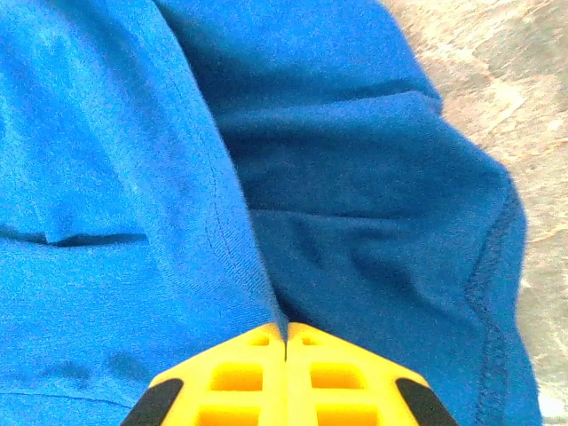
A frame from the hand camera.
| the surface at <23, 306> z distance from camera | 0.165 m |
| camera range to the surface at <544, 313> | 0.113 m |
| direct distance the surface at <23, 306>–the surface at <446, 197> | 0.194 m |
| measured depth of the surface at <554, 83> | 0.111 m |
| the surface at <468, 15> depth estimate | 0.119 m |
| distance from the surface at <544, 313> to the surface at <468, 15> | 0.104 m |
